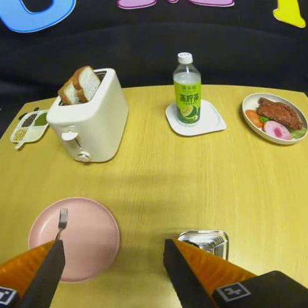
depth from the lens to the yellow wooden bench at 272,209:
35 cm
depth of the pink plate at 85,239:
35 cm
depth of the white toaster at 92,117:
38 cm
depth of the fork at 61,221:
38 cm
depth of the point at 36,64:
61 cm
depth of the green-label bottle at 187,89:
43 cm
